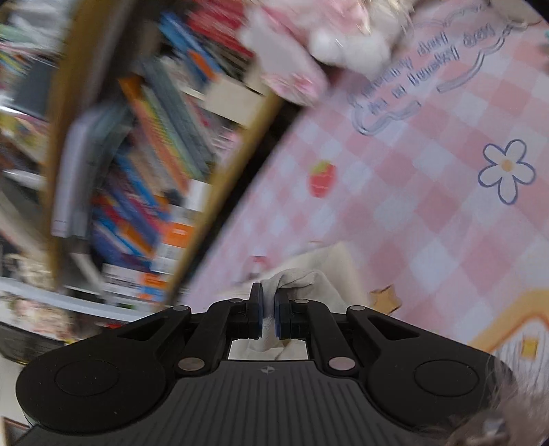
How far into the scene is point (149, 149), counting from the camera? Approx. 39.1 cm
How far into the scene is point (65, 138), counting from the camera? Approx. 28.9 cm
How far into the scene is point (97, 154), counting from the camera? Approx. 31.4 cm
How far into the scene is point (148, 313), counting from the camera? Approx. 59.0 cm
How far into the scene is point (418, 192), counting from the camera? Approx. 14.9 cm
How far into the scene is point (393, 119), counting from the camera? Approx. 17.6 cm
